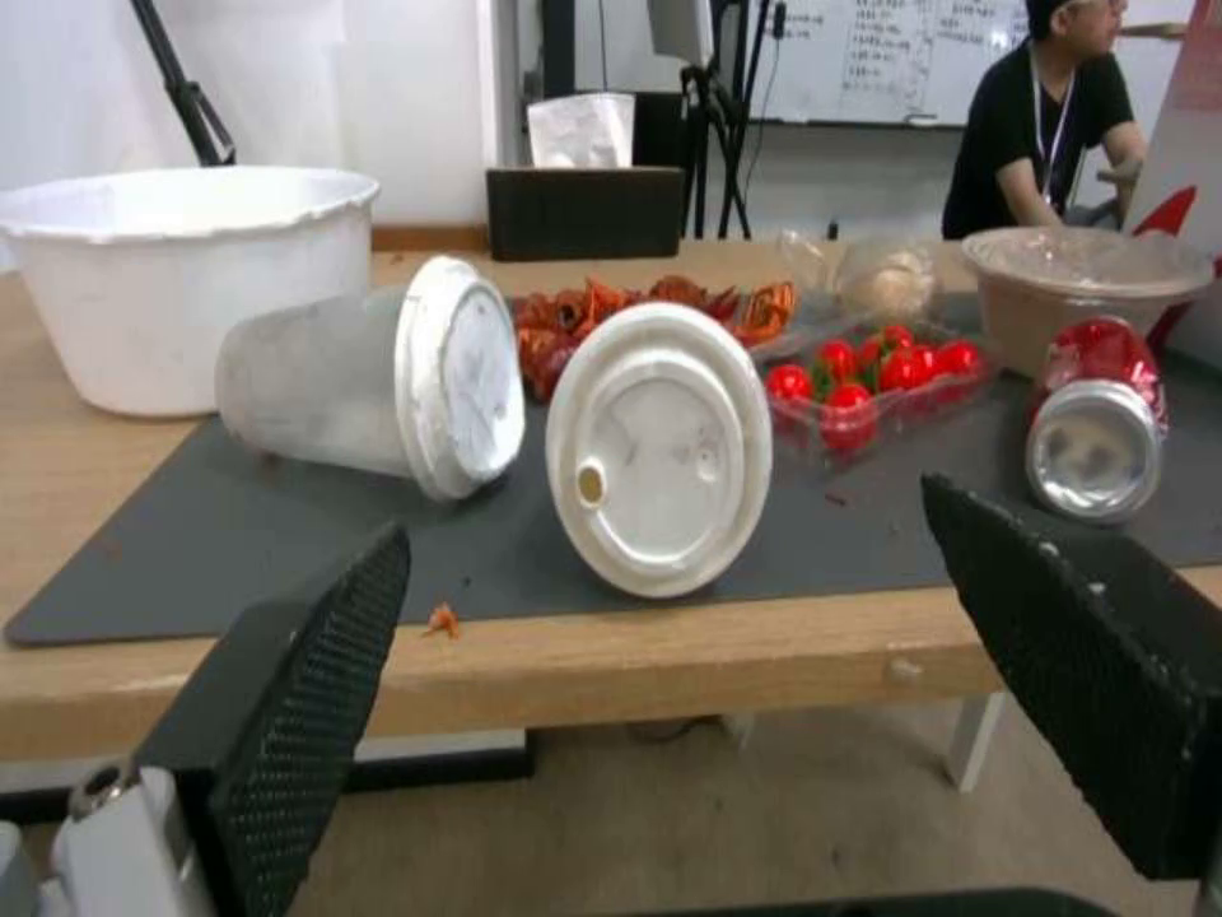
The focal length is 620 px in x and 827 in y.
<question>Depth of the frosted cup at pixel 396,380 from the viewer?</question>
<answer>0.266 metres</answer>
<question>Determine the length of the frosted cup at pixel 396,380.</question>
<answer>0.152 metres</answer>
